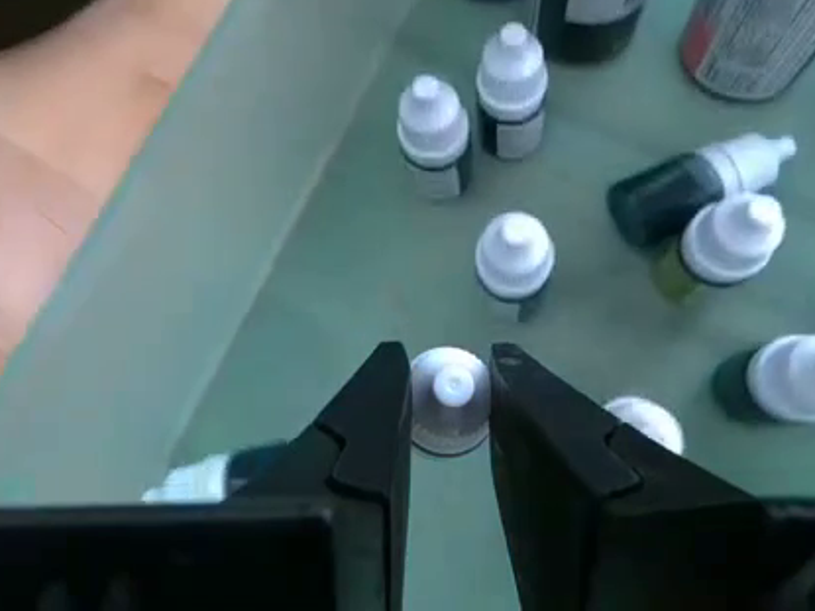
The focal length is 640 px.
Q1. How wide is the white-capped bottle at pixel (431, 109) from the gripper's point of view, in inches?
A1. 0.7 in

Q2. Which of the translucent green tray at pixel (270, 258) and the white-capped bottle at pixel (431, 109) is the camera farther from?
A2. the translucent green tray

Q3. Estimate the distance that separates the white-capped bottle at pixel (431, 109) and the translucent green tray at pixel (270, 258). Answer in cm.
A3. 7.2 cm

